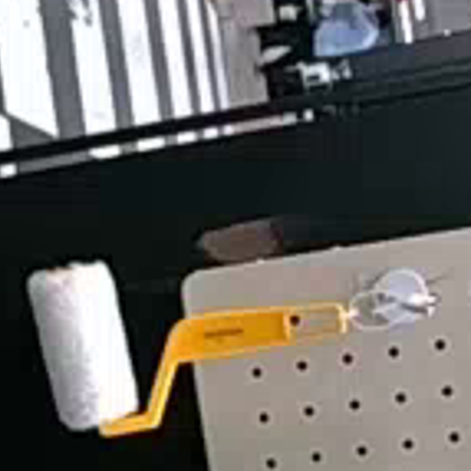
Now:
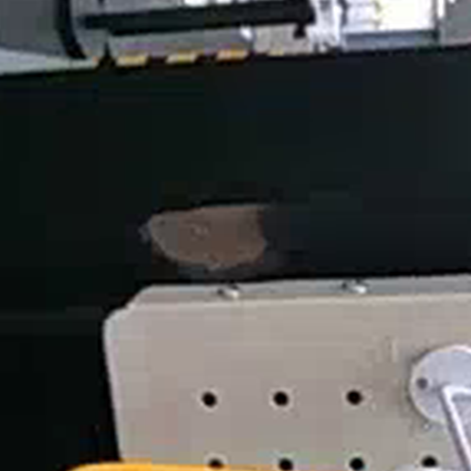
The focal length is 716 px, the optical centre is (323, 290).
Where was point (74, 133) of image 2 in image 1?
[151, 188]
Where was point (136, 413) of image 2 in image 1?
hidden
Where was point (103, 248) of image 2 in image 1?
[172, 258]
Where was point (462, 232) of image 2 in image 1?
[399, 219]
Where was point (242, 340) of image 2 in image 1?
[266, 285]
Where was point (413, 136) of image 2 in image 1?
[360, 164]
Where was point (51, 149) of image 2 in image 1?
[137, 200]
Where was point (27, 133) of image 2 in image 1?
[122, 191]
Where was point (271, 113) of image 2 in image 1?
[273, 161]
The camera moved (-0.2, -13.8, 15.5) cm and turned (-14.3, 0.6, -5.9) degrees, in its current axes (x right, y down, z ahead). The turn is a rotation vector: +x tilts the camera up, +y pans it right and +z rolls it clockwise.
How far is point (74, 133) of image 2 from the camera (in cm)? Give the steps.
In image 1: (151, 188)
Lens distortion: small
Without the rotation = (151, 188) rotated by (14.3, -0.6, 5.9) degrees = (152, -25)
Parallax in y = -25 - 133 = -158 px
Pixels from centre = -25 - 290 = -315 px
Depth = (focal length · move down - pixels from centre · move ahead) / parallax = (716 · (-13.8) - (-315) · 15.5) / (-158) = (-9880.8 - (-4882.5)) / (-158) = -4998.3 / (-158) = 31.6 cm
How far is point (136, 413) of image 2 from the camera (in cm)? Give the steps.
In image 1: hidden, so can't triangulate
Depth by eye ≈ 28.9 cm
